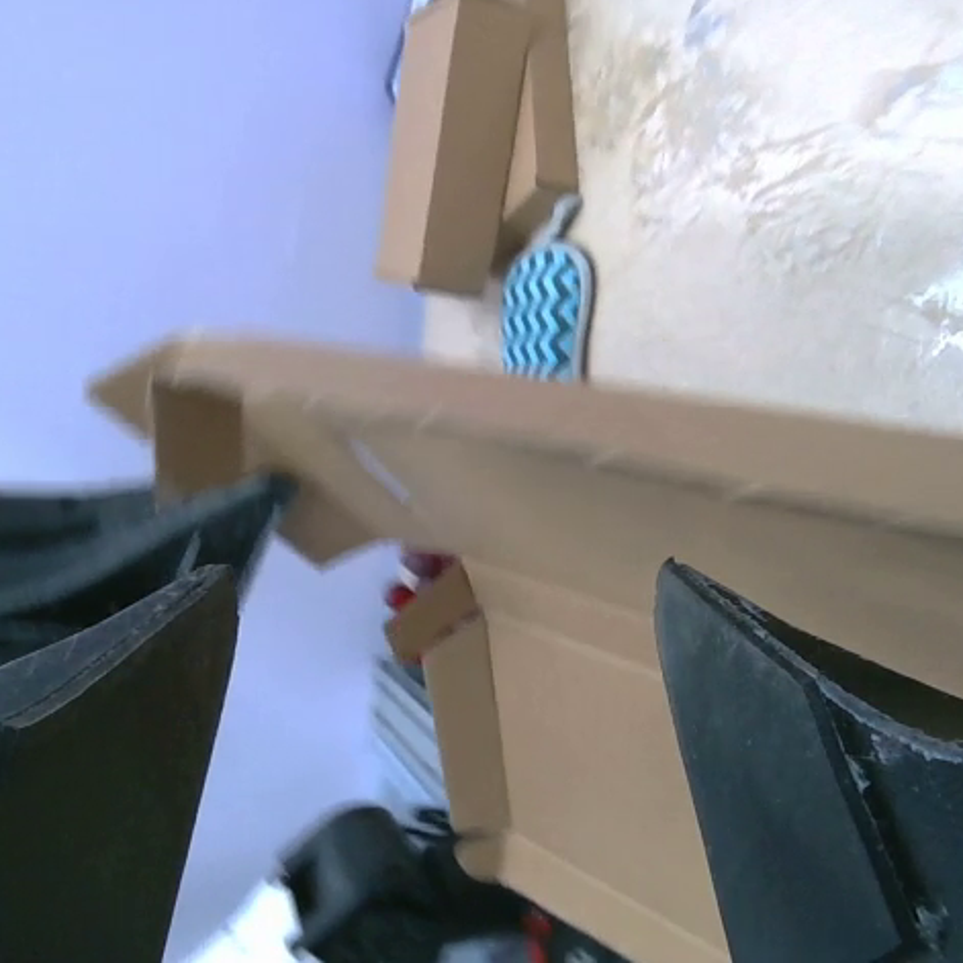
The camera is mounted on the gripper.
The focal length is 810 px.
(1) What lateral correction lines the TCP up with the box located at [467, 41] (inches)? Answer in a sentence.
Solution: The left/right gap between the gripper fingers and the box located at [467, 41] measures 0.4 in to the right.
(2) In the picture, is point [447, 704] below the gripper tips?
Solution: Yes.
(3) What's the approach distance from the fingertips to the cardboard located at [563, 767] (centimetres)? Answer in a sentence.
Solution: In the pointing direction, the distance still to close between the jaws and the cardboard located at [563, 767] is 4.3 cm.
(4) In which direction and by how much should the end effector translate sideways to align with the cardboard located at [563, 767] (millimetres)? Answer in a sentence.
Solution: The lateral offset of the cardboard located at [563, 767] from the gripper fingertips is 49 mm to the right.
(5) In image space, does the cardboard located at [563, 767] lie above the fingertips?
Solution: No.
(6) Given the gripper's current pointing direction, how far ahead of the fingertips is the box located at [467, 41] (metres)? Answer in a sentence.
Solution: In the gripper's forward direction, the gap from the tips to the box located at [467, 41] measures 0.435 m.
